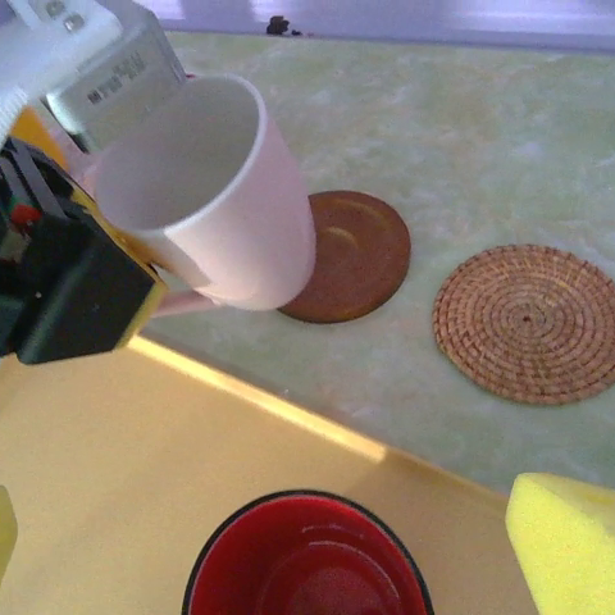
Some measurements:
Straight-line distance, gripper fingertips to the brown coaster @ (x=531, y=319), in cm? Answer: 25.9 cm
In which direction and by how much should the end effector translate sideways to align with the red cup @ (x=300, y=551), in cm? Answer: Right 2.3 cm
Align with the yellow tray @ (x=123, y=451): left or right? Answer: Left
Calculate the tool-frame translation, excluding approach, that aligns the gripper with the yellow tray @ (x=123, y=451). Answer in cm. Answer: Left 8.2 cm, down 14.2 cm
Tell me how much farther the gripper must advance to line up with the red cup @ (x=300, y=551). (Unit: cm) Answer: 10.6 cm
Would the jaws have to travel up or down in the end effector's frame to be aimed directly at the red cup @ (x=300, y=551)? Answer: Down
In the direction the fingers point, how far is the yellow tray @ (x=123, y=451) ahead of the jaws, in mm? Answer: 178 mm
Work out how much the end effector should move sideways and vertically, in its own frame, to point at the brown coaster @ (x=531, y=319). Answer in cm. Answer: Right 16.3 cm, down 5.6 cm
